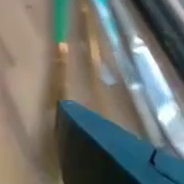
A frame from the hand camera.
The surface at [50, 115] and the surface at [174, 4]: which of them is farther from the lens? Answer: That's the surface at [174, 4].
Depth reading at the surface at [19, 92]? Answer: The depth is 33 cm.
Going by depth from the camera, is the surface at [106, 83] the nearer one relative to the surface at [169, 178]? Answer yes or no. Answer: No.
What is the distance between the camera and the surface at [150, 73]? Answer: About 37 cm from the camera.
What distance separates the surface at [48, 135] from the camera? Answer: Depth: 33 cm.
